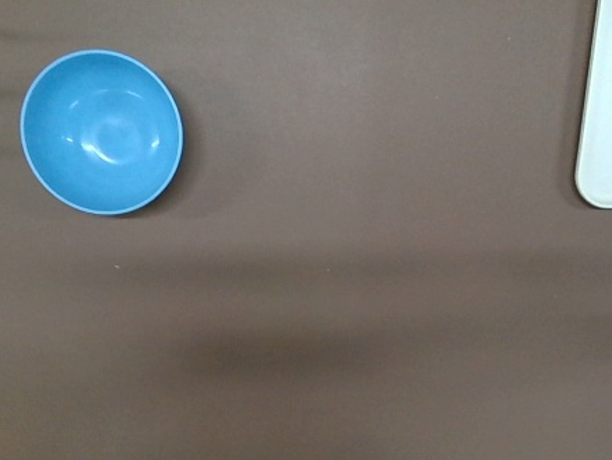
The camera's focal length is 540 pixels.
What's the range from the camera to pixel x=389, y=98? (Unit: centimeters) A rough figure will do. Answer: approx. 51 cm
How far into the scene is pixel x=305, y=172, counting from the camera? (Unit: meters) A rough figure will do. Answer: approx. 0.52 m
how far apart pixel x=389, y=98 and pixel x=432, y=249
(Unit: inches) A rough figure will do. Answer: approx. 6 in
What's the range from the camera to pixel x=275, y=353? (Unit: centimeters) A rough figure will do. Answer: approx. 54 cm
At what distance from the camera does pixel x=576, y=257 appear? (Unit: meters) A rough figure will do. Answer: approx. 0.55 m
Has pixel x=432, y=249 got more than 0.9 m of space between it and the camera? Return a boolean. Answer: false
